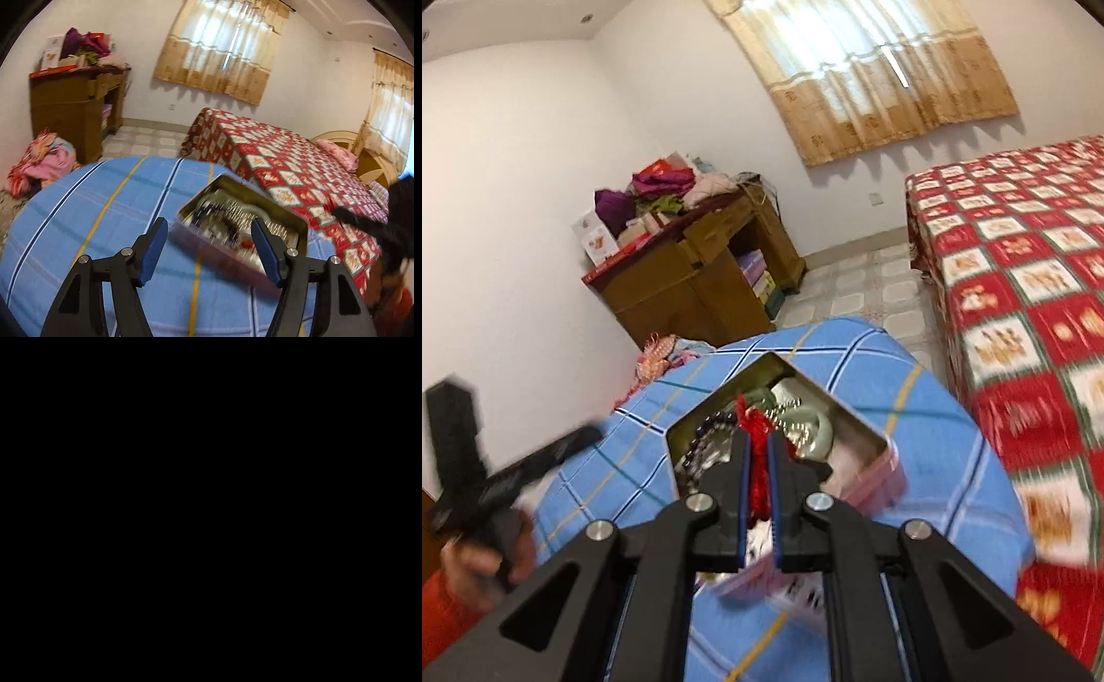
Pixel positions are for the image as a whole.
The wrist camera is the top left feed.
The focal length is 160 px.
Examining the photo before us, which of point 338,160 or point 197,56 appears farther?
point 197,56

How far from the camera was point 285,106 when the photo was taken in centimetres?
219.0

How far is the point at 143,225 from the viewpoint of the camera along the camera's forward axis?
0.711ft

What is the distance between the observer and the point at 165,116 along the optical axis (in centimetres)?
198.5

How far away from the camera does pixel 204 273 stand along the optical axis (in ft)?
0.617

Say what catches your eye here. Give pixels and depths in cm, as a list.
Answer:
- tin box (297, 223): 27.0 cm
- blue checked cloth (90, 207): 19.8 cm

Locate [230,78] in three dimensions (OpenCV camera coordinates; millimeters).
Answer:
(282, -1286, 1749)

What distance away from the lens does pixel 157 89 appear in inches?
67.83

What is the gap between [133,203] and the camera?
241mm

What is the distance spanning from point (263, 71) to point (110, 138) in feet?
7.116

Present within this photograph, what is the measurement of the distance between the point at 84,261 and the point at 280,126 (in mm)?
2835

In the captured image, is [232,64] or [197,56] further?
[232,64]

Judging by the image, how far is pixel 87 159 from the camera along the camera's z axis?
0.907 metres

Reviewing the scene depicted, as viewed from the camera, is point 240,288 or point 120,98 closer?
point 240,288

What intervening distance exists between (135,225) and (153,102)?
2.022 meters

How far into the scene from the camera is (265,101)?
2.104m

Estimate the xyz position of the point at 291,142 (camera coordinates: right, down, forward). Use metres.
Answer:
(0.673, -0.292, 1.145)

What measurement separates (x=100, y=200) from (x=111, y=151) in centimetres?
139.4
